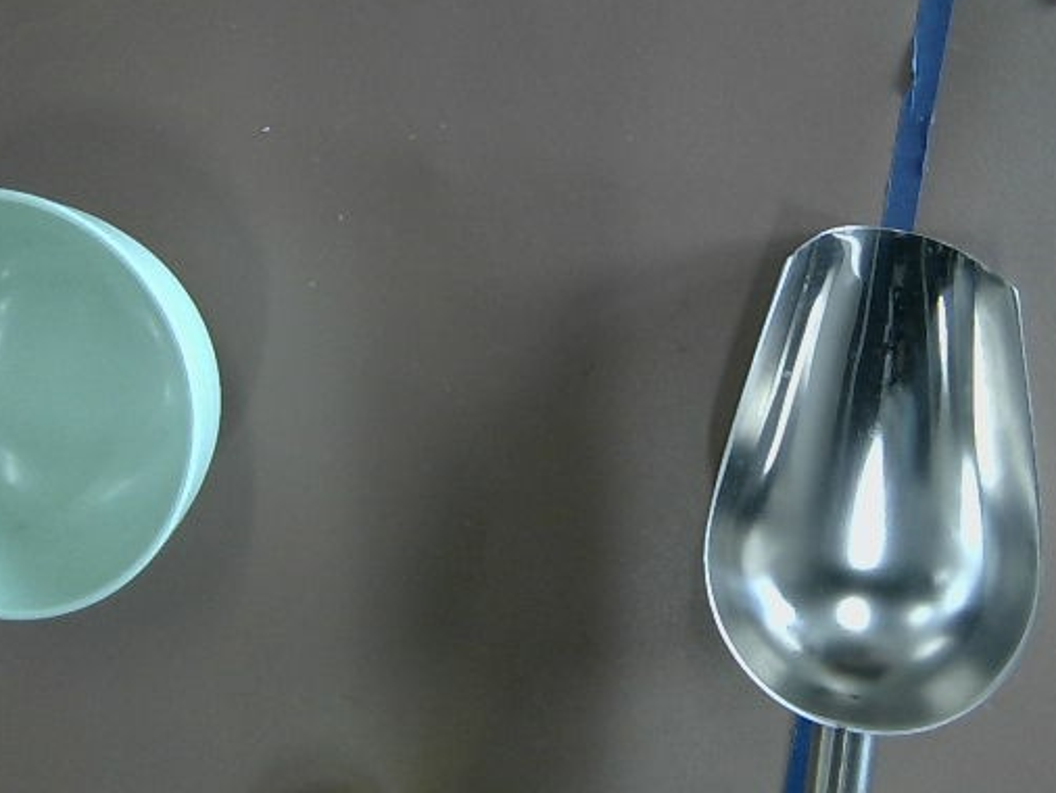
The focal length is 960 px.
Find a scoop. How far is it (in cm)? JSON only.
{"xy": [875, 503], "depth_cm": 29.7}
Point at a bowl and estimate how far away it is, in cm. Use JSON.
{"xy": [30, 397], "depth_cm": 34.8}
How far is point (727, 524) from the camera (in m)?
0.299
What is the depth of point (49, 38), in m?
0.345
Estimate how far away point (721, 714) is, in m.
0.336
